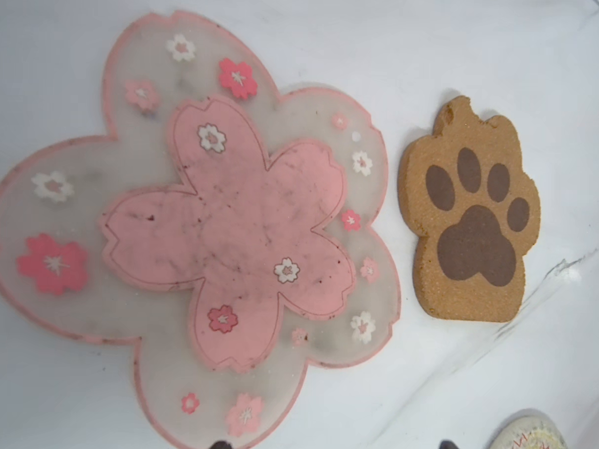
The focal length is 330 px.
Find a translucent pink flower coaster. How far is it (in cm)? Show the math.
Position in the image: (182, 236)
Endpoints: (105, 135), (364, 360)
Size in pixels = sqrt((364 - 105)^2 + (360 - 135)^2) = 343 px
Physical size: about 13.3 cm
Depth = focal length * physical size / size in pixels = 330 * 13.3 / 343 = 12.8 cm
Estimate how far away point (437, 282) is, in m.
0.18
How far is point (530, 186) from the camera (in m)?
0.22
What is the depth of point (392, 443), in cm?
17.1
